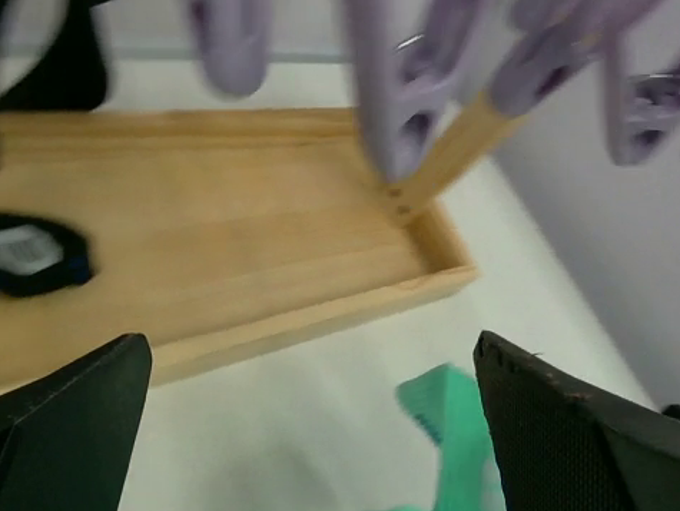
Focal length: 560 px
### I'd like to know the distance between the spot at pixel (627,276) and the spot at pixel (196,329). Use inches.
23.3 inches

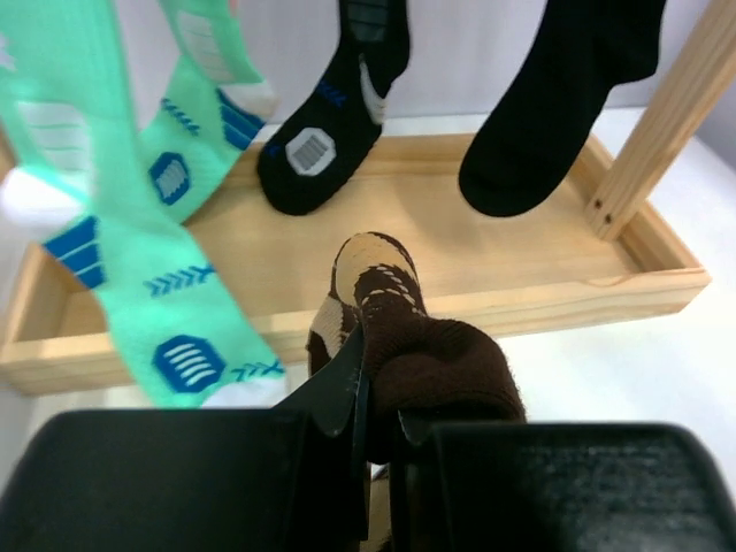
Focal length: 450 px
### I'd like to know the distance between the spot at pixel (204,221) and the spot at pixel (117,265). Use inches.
7.3 inches

